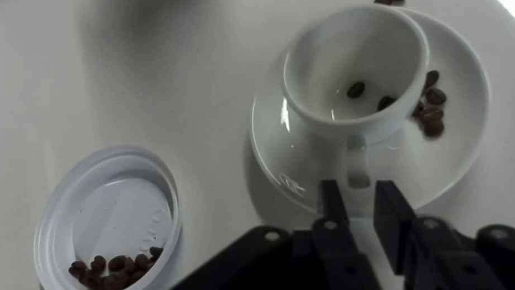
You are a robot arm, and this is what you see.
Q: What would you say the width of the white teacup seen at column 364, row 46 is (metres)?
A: 0.059
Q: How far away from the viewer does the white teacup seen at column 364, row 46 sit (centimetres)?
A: 19.1
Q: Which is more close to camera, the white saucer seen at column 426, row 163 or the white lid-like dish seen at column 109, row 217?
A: white saucer
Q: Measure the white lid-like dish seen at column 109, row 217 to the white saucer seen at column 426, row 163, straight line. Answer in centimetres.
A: 18.6
